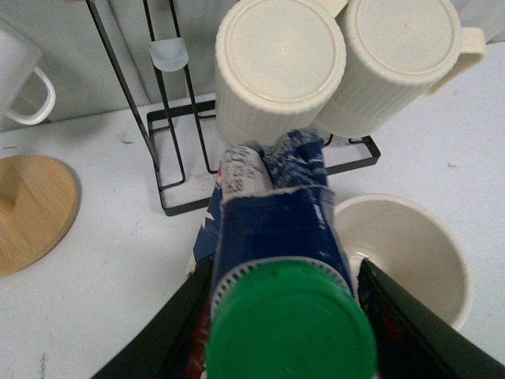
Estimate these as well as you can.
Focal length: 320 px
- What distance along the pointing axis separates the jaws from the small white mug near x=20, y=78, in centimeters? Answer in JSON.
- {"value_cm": 14.5}
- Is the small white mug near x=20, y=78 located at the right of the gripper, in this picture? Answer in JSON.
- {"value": false}
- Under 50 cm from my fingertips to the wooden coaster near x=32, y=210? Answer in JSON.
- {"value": true}
